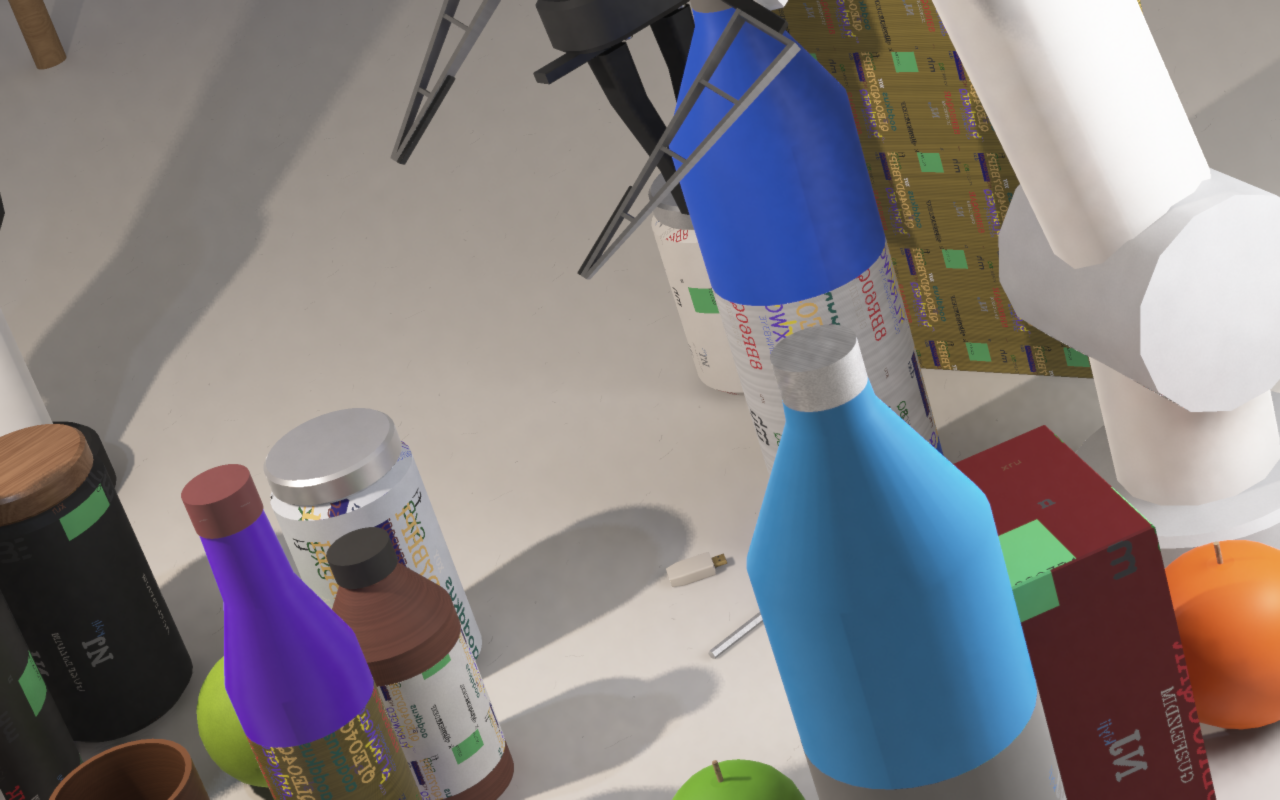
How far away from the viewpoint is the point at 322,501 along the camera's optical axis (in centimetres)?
129.8

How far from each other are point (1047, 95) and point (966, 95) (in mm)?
242

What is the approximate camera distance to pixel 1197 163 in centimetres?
118.9

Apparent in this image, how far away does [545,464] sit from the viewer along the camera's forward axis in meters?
1.53

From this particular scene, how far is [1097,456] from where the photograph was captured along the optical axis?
1315 millimetres

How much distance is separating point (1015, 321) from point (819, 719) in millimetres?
544

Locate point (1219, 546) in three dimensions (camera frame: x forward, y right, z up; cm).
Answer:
(113.8, 24.4, -6.2)

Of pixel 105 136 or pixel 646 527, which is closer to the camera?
pixel 646 527

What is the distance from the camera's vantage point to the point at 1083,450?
52.08 inches

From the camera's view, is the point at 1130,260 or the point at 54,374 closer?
the point at 1130,260

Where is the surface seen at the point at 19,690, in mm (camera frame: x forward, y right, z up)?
(1278, -294, -138)

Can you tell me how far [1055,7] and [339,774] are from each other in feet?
1.46

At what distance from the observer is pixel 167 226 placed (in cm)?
199.0

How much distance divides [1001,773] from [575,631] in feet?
1.49

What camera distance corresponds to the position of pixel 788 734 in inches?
49.31

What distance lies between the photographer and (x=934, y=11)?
136.4 cm

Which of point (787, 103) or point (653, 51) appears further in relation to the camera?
point (653, 51)
